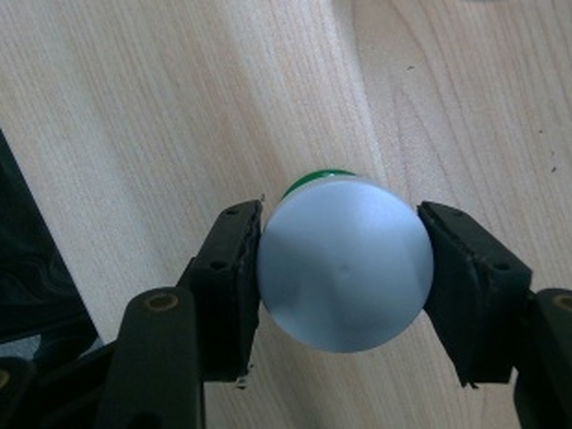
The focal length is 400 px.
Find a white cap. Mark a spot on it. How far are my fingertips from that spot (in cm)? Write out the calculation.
Where the fingertips would meet: pixel (336, 230), depth ≈ 11.2 cm
White cap: pixel (345, 259), depth ≈ 8.5 cm
Ahead = object depth - fingertip depth = 8.5 - 11.2 = -2.7 cm
Right of the fingertips ≈ 0.0 cm
Down from the fingertips ≈ 0.5 cm
Distance = sqrt(ahead^2 + right^2 + down^2) = sqrt((-2.7)^2 + 0.0^2 + 0.5^2) = 2.7 cm
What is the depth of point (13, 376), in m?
0.05
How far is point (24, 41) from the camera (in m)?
0.14
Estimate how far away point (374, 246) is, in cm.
8.6
